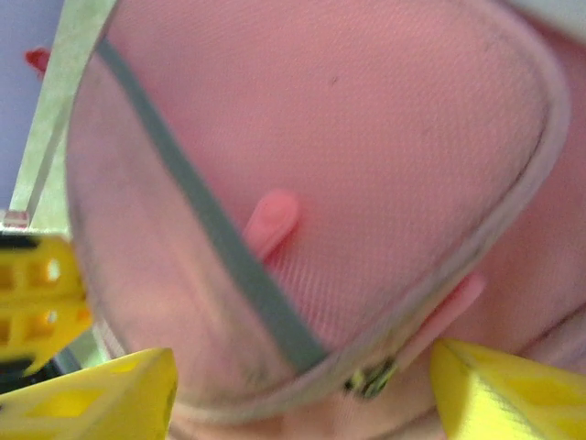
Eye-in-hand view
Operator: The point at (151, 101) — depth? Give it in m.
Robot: 0.153 m
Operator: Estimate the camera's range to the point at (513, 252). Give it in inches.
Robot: 3.5 in
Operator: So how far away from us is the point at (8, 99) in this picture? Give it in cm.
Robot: 56.2 cm
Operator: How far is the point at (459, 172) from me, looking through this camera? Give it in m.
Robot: 0.084 m
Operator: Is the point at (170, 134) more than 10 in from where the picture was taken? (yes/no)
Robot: no
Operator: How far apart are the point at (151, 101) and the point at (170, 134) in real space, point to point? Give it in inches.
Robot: 1.0 in
